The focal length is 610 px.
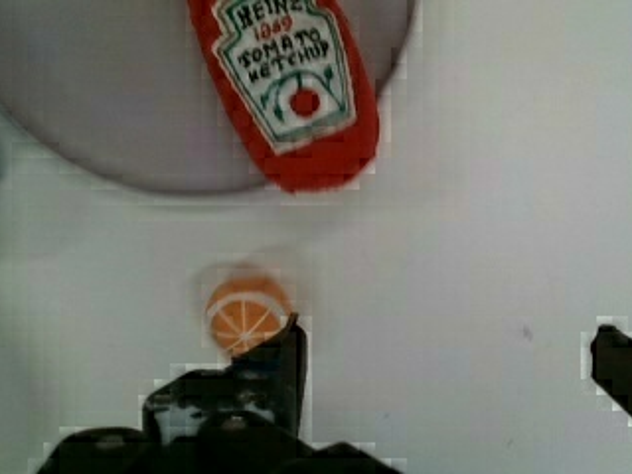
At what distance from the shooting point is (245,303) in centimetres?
34.8

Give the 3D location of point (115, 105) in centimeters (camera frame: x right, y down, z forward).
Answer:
(-11.3, -7.4, 34.4)

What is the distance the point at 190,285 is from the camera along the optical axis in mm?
367

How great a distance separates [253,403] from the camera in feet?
0.359

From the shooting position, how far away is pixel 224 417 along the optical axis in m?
0.103

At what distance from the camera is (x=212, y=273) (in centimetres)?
36.5

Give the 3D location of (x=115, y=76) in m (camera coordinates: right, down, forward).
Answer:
(-0.112, -0.090, 0.342)

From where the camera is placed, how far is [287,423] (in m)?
0.114

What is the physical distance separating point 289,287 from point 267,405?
248 millimetres

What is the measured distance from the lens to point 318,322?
0.354m

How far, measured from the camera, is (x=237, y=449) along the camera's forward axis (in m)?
0.095

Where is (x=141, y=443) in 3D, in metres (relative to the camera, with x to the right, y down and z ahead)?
(-0.027, 0.032, 0.096)

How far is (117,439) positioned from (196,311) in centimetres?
27.5

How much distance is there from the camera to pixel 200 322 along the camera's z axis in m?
0.367

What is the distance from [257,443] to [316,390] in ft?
0.870
